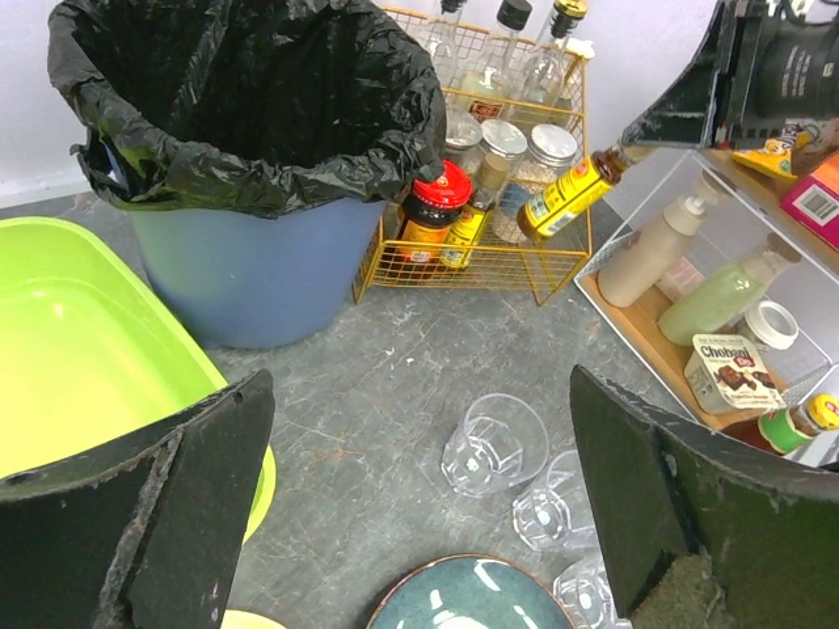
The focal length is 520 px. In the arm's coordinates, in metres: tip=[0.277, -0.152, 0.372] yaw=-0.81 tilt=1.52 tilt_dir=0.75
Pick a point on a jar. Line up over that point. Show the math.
Jar: at (433, 206)
Where the gripper would land: (308, 589)
Offset right in the image ≈ 0.062 m
Offset up in the image ≈ 0.301 m
Image right, in the arm's axes = (cos(yaw), sin(yaw)) = (cos(-0.81), sin(-0.81)) = (0.689, -0.724)
Image up, in the arm's axes = (-sin(yaw), cos(yaw)) = (0.724, 0.689)
Move = offset right · image right + offset up · image up = 0.062 · (0.689, -0.724) + 0.301 · (0.724, 0.689) = (0.261, 0.163) m
Goal = tip + move = (0.277, -0.152) + (0.261, 0.163) = (0.538, 0.011) m
Length of the move = √(0.261² + 0.163²) = 0.308 m
Lined up before moving (within 0.02 m)? 0.308 ≥ 0.02, so no
